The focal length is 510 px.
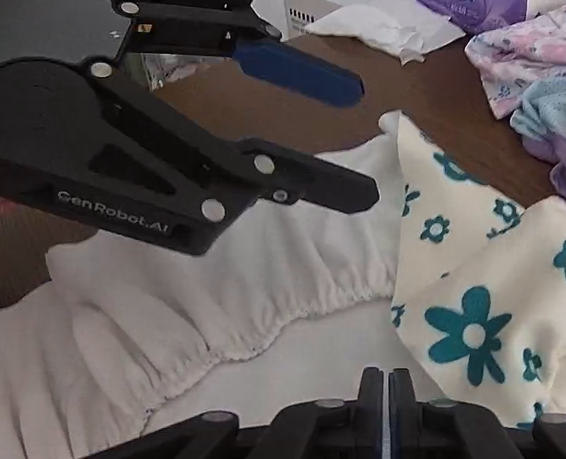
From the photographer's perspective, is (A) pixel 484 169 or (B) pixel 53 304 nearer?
(B) pixel 53 304

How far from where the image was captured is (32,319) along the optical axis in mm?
243

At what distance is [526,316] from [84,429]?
16.8 cm

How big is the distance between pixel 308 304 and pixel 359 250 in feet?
0.11

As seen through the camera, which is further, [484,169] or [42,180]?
[484,169]

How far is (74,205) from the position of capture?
13.8cm

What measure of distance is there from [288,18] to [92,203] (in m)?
1.28

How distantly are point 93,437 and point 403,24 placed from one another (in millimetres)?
412

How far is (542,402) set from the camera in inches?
5.31

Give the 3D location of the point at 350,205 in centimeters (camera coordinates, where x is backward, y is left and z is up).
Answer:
(-18.7, -2.4, 0.9)

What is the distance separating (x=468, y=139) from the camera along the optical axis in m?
0.30

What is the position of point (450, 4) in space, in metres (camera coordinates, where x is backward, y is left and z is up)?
(-0.421, -0.144, 0.207)

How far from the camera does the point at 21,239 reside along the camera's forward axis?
0.31m

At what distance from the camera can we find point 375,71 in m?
0.39

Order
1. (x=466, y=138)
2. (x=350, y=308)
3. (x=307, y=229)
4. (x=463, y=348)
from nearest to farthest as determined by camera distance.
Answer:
(x=463, y=348), (x=350, y=308), (x=307, y=229), (x=466, y=138)

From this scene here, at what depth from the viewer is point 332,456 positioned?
0.288 ft

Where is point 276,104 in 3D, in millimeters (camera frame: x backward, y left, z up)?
(-375, 6, 92)

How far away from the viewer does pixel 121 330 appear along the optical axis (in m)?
0.20

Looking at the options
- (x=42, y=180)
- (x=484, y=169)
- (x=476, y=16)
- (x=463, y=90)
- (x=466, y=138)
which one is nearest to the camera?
(x=42, y=180)

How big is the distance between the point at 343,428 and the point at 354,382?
0.09m

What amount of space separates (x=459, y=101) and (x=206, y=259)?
211 millimetres

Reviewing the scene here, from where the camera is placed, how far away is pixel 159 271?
0.755 ft

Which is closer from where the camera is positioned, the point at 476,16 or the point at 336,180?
the point at 336,180
